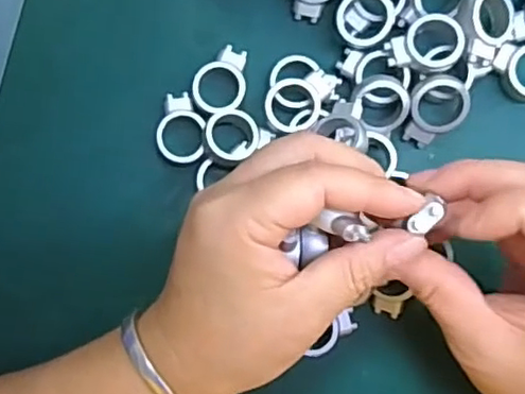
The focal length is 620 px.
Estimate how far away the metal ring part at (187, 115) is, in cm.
30.0
